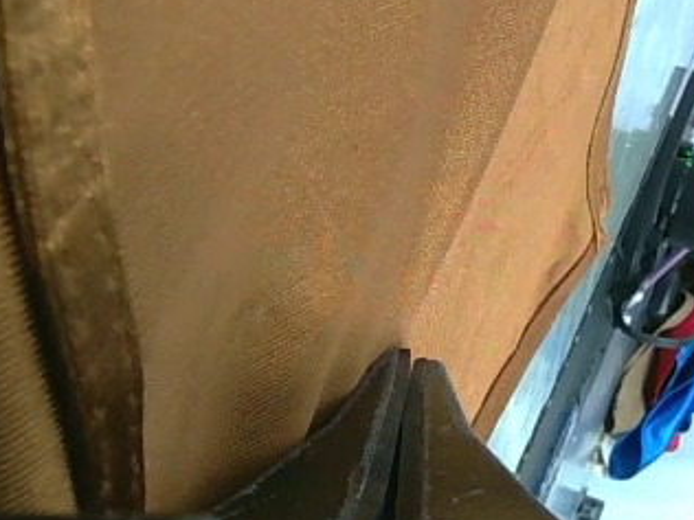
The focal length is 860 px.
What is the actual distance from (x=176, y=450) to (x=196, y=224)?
2.6cm

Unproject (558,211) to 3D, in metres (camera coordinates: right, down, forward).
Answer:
(0.064, -0.014, 0.254)

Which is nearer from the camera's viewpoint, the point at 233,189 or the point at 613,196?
the point at 233,189

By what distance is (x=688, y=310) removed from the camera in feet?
2.830

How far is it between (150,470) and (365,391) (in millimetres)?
41

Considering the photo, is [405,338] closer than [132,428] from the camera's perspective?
No

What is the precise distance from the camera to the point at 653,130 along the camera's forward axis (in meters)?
0.459

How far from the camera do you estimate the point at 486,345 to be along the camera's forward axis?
22.4 cm

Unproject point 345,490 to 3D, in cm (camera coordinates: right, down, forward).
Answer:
(0.0, 2.3, 8.7)

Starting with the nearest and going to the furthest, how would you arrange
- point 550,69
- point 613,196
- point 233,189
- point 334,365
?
point 233,189, point 334,365, point 550,69, point 613,196

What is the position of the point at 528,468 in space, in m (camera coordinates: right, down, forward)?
(0.082, 0.094, 0.381)

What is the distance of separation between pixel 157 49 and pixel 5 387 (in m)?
0.028

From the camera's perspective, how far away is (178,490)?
0.096 metres

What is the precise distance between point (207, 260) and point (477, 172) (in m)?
0.090

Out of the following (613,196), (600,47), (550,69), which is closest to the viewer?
(550,69)

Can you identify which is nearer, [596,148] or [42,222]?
[42,222]

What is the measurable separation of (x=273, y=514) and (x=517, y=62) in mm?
116

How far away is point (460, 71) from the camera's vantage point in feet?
0.457

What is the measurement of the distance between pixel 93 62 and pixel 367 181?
0.061m

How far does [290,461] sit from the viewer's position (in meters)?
0.097

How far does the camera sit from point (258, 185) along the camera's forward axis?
0.092 m

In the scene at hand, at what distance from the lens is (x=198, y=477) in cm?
10.0

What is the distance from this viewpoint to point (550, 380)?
0.374 metres
